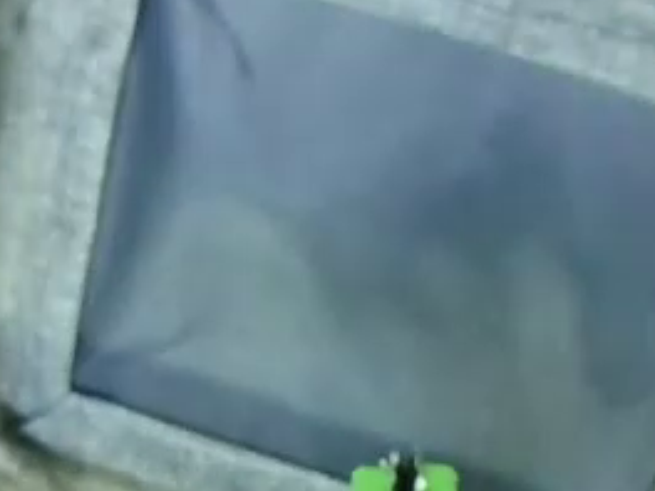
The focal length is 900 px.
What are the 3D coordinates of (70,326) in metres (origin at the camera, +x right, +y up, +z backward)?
(-0.090, -0.028, -0.309)

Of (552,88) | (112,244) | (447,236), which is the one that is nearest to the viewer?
(552,88)

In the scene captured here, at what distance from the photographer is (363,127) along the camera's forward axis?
0.268 meters

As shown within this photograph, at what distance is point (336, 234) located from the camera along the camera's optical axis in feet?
0.922

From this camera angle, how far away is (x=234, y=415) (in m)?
0.309

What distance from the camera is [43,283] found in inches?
11.83

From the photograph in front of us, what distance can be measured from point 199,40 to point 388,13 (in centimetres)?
5.7

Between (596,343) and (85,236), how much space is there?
0.169 m

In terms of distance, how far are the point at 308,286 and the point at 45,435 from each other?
118mm

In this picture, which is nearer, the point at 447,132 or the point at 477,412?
the point at 447,132

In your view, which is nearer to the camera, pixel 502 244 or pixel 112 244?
pixel 502 244

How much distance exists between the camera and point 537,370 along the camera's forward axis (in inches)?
11.09

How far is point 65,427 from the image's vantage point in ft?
1.052

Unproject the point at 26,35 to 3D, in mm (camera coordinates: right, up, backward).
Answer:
(-91, 64, -262)

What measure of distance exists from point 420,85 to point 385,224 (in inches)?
1.74

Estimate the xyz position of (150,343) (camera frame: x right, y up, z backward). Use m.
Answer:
(-0.061, -0.033, -0.306)

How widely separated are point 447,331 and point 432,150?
5.8 centimetres

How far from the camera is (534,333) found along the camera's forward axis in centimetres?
27.8

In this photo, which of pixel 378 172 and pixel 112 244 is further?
pixel 112 244

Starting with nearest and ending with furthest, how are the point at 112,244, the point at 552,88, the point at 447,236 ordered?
the point at 552,88
the point at 447,236
the point at 112,244

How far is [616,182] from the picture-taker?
257 millimetres

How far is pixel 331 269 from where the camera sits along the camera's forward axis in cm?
28.5

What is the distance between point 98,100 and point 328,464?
145 mm
